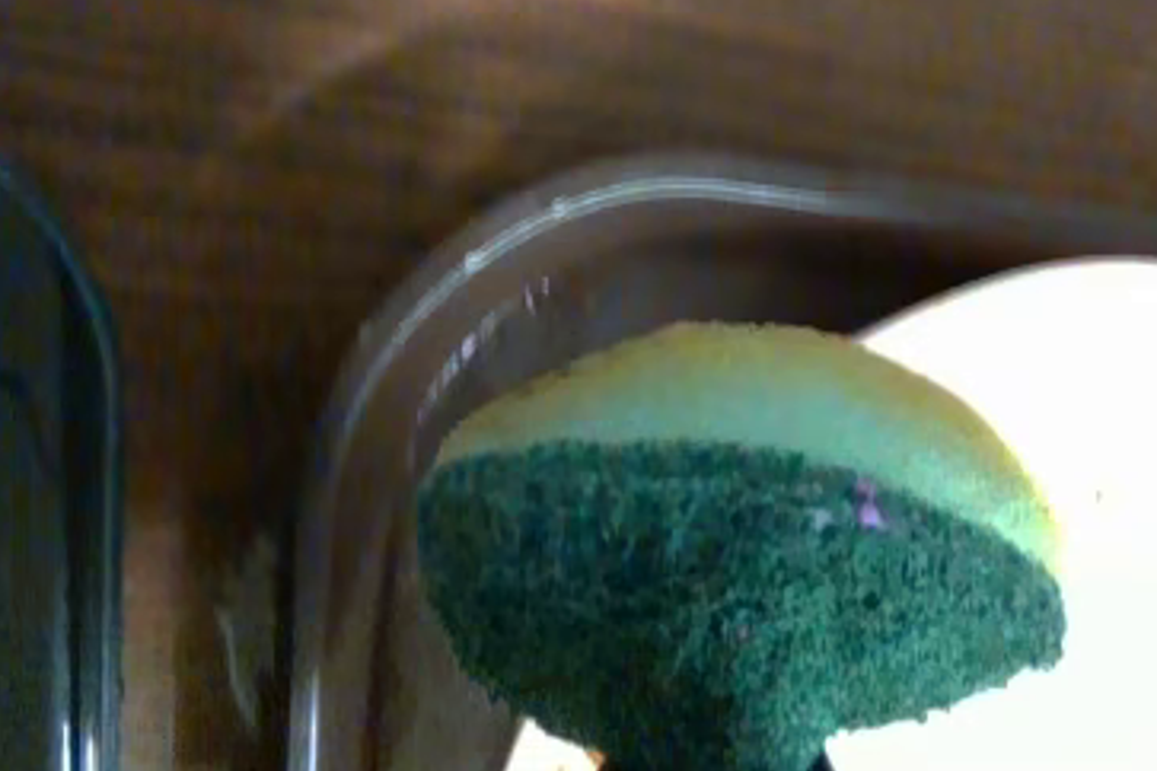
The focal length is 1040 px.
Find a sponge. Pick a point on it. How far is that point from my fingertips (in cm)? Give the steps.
Where the fingertips would meet: at (717, 751), depth ≈ 9.5 cm
Sponge: at (741, 527), depth ≈ 7.7 cm
Ahead = object depth - fingertip depth = 7.7 - 9.5 = -1.8 cm
Right of the fingertips ≈ 0.2 cm
Down from the fingertips ≈ -2.3 cm
Total distance = √(ahead² + right² + down²) = √((-1.8)² + 0.2² + (-2.3)²) = 2.9 cm
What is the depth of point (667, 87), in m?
0.14
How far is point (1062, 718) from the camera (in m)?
0.20
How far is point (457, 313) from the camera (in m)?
0.14
